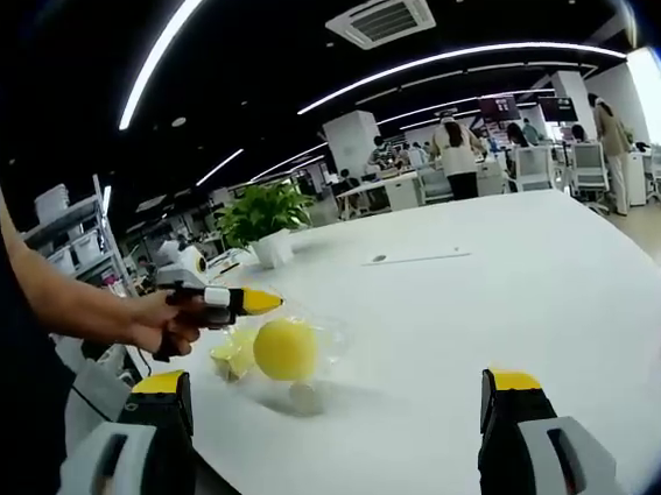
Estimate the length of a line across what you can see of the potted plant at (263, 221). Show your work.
Real span: about 26.4 cm
Opposite edges: (249, 245), (286, 185)
Apparent span = sqrt((286 - 249)^2 + (245 - 185)^2) = 70 px
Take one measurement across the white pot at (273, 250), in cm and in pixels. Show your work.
Real span: about 13.1 cm
Opposite edges: (258, 257), (290, 244)
Apparent span = sqrt((290 - 258)^2 + (257 - 244)^2) = 35 px
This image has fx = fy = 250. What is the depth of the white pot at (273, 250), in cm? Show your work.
Distance = focal length * real span / apparent span = 250 * 13.1 / 35 = 93.6 cm
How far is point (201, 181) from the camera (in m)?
5.09
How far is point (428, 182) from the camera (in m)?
2.98
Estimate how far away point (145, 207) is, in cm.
450.3
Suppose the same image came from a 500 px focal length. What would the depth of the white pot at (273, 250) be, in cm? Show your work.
Distance = focal length * real span / apparent span = 500 * 13.1 / 35 = 187.1 cm
